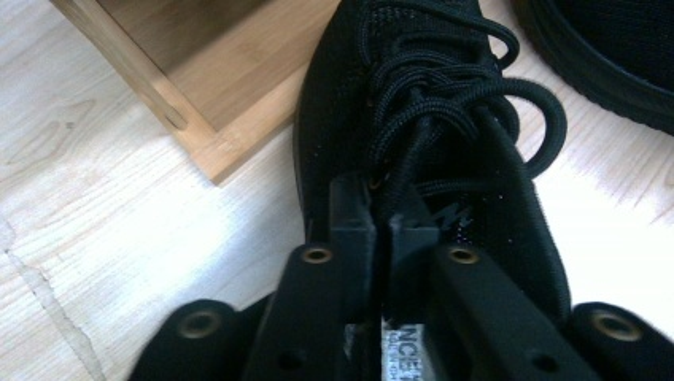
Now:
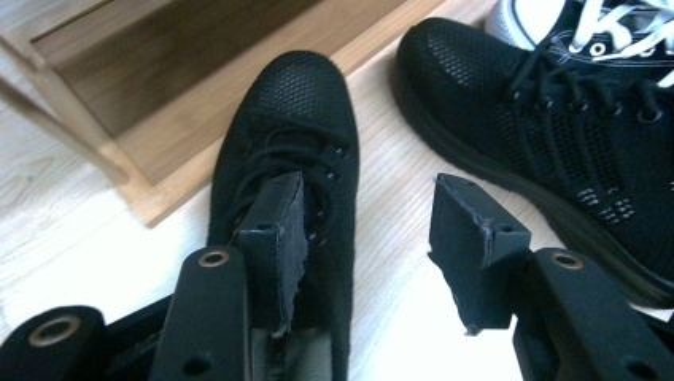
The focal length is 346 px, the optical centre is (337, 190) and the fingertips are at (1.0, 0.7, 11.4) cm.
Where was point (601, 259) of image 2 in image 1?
out of view
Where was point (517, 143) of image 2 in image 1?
out of view
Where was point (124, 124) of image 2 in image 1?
[176, 57]
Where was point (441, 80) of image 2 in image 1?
out of view
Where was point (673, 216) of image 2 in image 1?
out of view
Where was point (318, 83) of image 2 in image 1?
out of view
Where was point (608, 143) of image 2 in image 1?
out of view
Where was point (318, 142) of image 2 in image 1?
[466, 53]
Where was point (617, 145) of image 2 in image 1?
out of view
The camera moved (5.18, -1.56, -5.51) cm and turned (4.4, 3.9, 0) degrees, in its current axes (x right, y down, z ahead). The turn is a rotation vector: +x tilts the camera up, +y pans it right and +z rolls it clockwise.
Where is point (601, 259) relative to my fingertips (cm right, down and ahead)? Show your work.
Match in image 1: out of view, so can't triangulate
Depth by eye ≈ 23.5 cm
Right of the camera ≈ 18.2 cm
Down from the camera ≈ 4.7 cm
Offset = (right, down, depth) − fingertips = (18.2, 4.7, 23.5) − (1.0, 0.7, 11.4) = (17.2, 4.0, 12.1) cm
Between the fingers? no
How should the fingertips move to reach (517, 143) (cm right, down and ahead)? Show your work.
Match in image 1: out of view, so can't triangulate
Depth by eye ≈ 22.4 cm
Right of the camera = (x − centre x) × depth / focal length = (517 − 337) × 22.4 / 346 = 11.7 cm
Down from the camera = (y − centre y) × depth / focal length = (143 − 190) × 22.4 / 346 = -3.0 cm
Offset = (right, down, depth) − fingertips = (11.7, -3.0, 22.4) − (1.0, 0.7, 11.4) = (10.7, -3.7, 11.0) cm
Between the fingers? no
